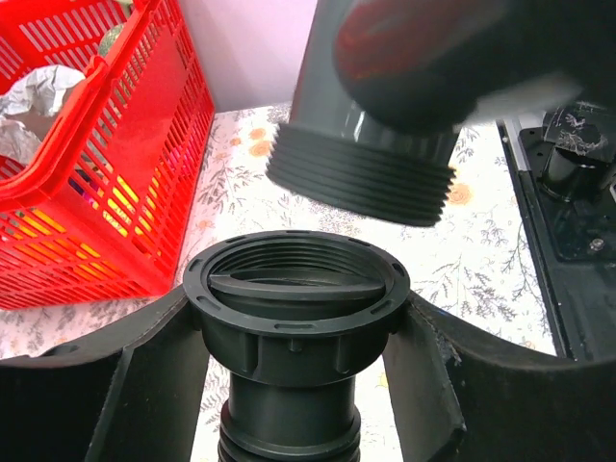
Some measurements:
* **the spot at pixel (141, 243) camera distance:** 41.0cm
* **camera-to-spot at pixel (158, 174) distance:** 47.4cm
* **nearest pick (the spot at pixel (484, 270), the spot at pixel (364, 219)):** The spot at pixel (484, 270)
